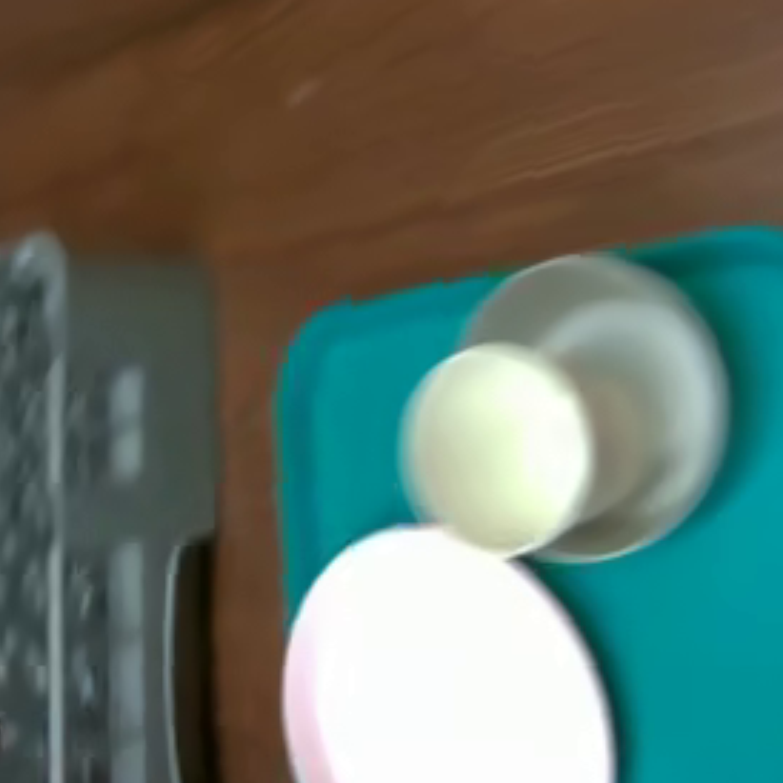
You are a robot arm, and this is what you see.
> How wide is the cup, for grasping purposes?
0.092 meters
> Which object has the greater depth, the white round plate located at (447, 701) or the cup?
the white round plate
